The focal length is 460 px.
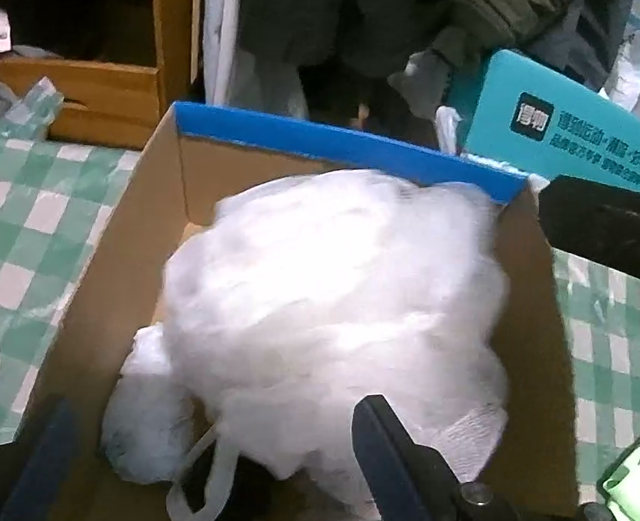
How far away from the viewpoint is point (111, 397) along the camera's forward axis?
210mm

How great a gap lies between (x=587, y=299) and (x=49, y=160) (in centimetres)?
48.4

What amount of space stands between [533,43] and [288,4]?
0.308 meters

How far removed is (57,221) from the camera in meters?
0.310

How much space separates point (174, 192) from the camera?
0.282 m

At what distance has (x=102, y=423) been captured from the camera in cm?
20.4

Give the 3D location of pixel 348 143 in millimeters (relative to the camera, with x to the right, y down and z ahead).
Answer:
(18, -66, 257)

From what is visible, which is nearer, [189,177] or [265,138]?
[265,138]

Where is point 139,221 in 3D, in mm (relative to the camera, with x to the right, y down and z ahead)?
(-94, -21, 227)

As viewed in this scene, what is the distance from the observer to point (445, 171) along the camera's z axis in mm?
261

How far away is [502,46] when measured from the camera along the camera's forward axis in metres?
0.448

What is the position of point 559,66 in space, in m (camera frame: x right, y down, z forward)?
(0.323, -0.244, 0.498)

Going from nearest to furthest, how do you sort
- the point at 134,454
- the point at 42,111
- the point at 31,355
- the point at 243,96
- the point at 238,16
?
the point at 134,454, the point at 31,355, the point at 42,111, the point at 238,16, the point at 243,96

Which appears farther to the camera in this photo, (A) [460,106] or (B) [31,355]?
(A) [460,106]

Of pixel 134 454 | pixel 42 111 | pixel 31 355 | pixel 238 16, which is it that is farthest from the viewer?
pixel 238 16

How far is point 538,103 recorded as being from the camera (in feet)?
1.585

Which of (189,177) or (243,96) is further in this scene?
(243,96)

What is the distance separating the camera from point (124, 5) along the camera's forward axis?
70.9cm

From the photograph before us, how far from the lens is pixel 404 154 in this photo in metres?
0.258

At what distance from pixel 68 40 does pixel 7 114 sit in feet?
1.178

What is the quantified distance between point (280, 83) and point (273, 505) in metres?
0.672

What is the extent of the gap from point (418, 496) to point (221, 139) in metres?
0.233

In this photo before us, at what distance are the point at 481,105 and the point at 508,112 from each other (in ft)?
0.120
